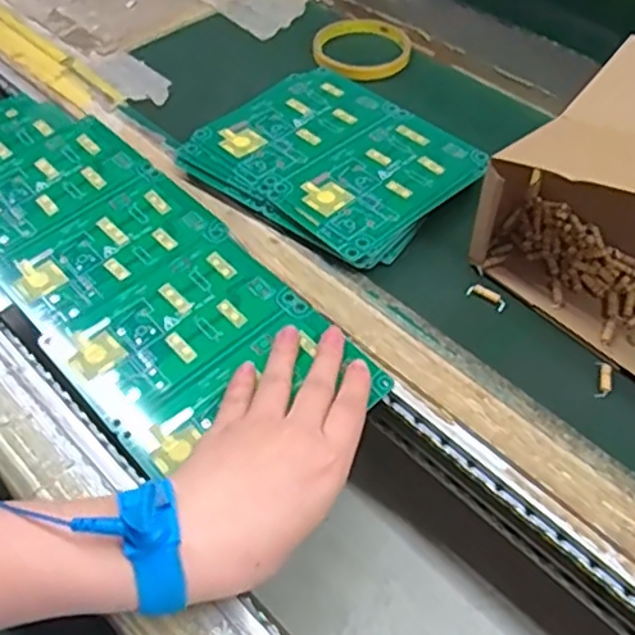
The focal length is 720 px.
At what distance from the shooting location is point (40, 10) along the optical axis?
26.95 inches

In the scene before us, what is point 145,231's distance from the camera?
49.1 cm

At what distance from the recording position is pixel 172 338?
437mm

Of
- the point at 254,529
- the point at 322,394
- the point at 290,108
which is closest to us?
the point at 254,529

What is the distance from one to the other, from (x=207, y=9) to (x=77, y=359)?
0.40m

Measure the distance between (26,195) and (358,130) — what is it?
240 millimetres

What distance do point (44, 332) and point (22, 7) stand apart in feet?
1.35

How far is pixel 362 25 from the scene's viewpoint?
25.20 inches

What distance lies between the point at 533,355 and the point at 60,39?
50.2cm

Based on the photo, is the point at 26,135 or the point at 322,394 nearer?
the point at 322,394

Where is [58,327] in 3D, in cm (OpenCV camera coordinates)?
(-15.7, 0.6, 44.4)

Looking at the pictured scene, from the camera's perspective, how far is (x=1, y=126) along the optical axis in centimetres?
55.6

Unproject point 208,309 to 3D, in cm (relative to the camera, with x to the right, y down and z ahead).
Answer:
(-6.7, -0.5, 44.9)

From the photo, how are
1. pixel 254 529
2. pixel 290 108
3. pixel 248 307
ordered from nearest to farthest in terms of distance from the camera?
1. pixel 254 529
2. pixel 248 307
3. pixel 290 108

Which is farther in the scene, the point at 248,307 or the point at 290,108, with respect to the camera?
the point at 290,108

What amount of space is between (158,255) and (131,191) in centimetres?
6.4

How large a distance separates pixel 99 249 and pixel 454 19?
1.126ft

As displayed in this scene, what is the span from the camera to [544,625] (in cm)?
44.9

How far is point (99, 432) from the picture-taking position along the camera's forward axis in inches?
16.35

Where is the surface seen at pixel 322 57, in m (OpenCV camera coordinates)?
(0.004, -0.221, 0.610)

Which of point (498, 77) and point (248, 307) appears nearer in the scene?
point (248, 307)

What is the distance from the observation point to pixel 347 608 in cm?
44.6

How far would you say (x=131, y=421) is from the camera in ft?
1.34
